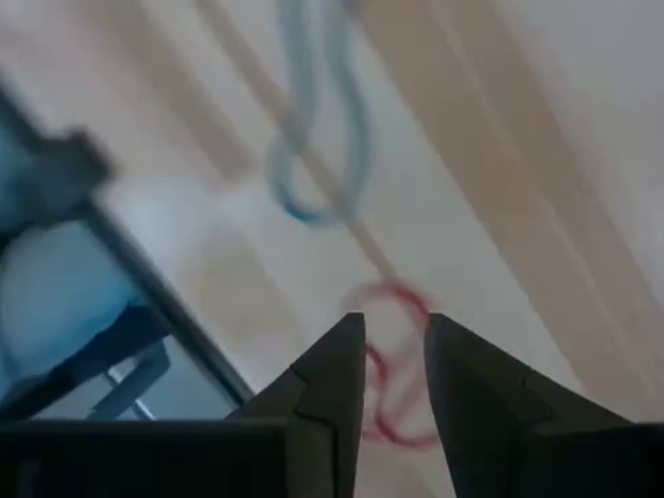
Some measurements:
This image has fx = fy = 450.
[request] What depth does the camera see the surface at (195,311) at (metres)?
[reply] Around 0.220 metres.
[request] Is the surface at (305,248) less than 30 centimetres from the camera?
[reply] yes
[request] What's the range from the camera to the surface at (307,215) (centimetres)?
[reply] Roughly 17.7 centimetres from the viewpoint.
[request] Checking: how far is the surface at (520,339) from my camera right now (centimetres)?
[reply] 16.8 centimetres, roughly.
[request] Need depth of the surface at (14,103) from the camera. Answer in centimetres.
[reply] About 20.2 centimetres.
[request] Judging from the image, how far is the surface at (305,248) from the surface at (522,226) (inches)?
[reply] Around 3.3 inches.
